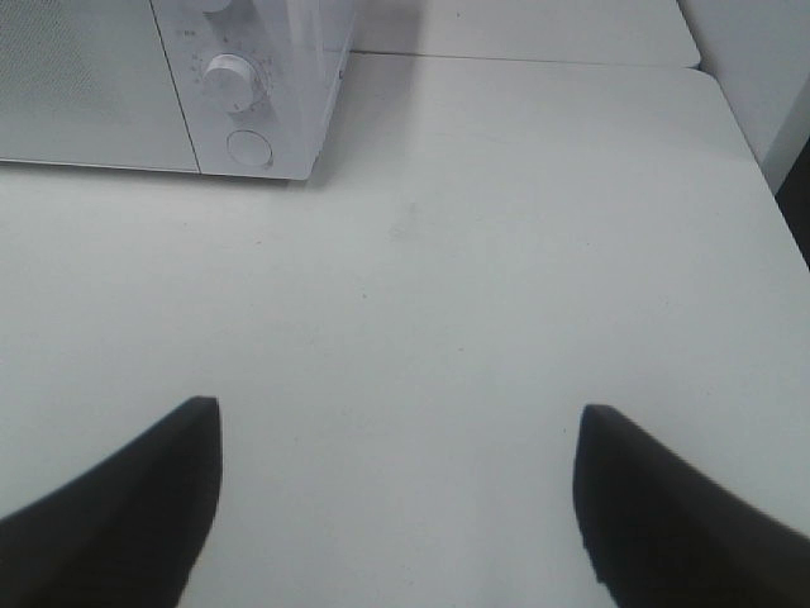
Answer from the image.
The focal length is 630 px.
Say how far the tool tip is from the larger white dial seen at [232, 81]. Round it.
Around 39 cm
